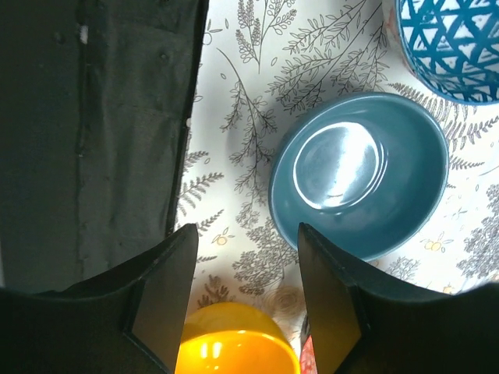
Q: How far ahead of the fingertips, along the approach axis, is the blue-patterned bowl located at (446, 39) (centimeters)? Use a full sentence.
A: In the gripper's forward direction, the gap from the tips to the blue-patterned bowl located at (446, 39) measures 11.3 centimeters.
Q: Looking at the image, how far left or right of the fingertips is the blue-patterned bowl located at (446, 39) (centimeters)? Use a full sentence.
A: I need to move sideways to line up with the blue-patterned bowl located at (446, 39), and the move is 12.4 centimeters right.
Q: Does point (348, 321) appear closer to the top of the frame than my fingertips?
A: No.
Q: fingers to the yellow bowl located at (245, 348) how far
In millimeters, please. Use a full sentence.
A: Measured from the fingertips, the yellow bowl located at (245, 348) is 175 millimeters away.
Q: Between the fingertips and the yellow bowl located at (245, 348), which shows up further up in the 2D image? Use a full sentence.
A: The fingertips are further up in the 2D image.
